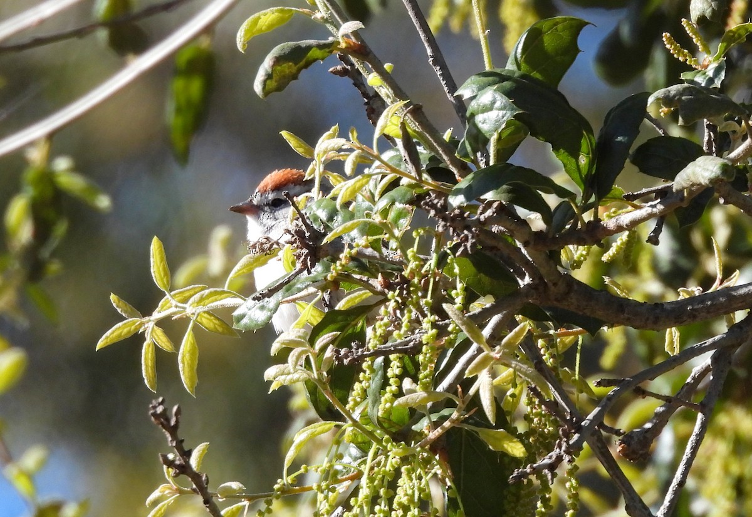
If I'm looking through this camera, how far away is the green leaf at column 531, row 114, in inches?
The green leaf at column 531, row 114 appears at a camera distance of 13.8 inches.

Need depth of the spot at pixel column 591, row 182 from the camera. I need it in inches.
The spot at pixel column 591, row 182 sits 14.1 inches from the camera.

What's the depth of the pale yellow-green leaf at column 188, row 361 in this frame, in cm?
Along the camera's viewing axis, the pale yellow-green leaf at column 188, row 361 is 38.9 centimeters out.

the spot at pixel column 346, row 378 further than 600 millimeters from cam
No

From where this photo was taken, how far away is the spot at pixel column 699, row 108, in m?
The camera sees the spot at pixel column 699, row 108 at a depth of 0.349 meters.

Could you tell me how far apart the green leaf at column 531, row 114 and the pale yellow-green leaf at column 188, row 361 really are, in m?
The real-world distance between the green leaf at column 531, row 114 and the pale yellow-green leaf at column 188, row 361 is approximately 0.133 meters.

